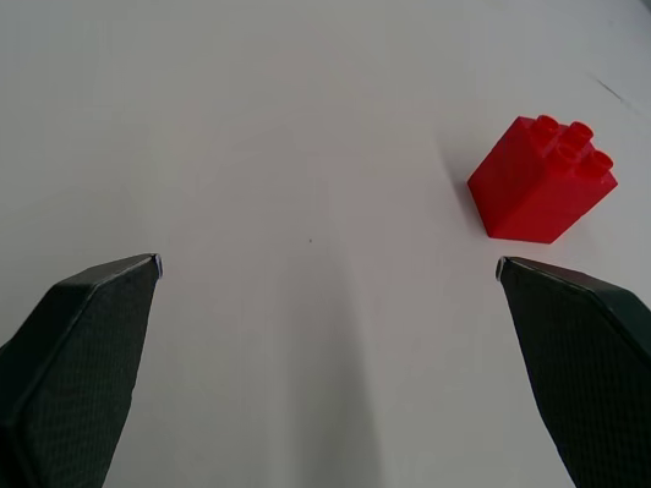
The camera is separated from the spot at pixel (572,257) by 20.6 cm.
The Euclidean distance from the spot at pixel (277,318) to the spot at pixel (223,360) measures 2.1 cm.
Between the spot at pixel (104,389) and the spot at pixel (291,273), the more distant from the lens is the spot at pixel (291,273).
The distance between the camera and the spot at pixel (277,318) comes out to 14.4 cm.
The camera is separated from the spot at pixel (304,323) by 14.6 cm.
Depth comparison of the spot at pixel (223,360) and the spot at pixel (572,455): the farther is the spot at pixel (223,360).
